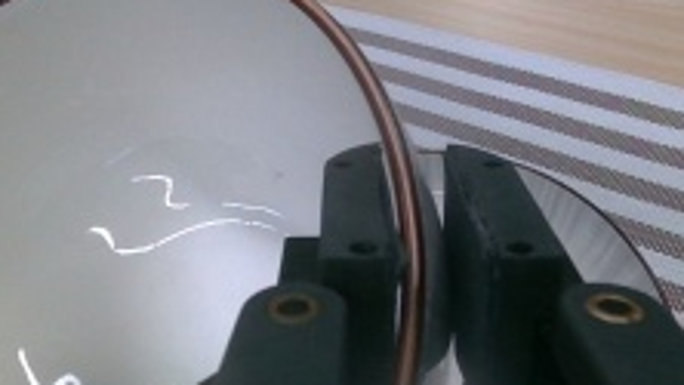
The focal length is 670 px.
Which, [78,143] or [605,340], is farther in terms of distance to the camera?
[78,143]

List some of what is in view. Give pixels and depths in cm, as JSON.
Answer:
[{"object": "bowl", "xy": [57, 254], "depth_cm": 19.2}]

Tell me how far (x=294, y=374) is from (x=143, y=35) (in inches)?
5.37

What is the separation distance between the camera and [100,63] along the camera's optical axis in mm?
181

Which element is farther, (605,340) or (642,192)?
(642,192)

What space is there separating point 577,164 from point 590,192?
1.7 centimetres

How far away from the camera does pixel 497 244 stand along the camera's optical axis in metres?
0.08

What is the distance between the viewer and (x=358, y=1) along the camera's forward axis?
42.5 centimetres

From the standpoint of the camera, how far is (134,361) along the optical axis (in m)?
0.18

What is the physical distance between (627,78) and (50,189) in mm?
274

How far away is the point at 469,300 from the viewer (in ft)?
0.27

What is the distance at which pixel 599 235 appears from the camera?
0.25 m

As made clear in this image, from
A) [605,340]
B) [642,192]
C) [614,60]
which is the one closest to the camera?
[605,340]

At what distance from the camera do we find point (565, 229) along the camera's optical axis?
265mm

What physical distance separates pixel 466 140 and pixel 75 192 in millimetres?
201

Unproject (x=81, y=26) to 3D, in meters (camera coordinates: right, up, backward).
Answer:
(-0.069, 0.045, -0.177)

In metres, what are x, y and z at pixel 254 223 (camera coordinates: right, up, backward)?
(-0.023, -0.008, -0.180)

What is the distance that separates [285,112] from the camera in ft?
0.54
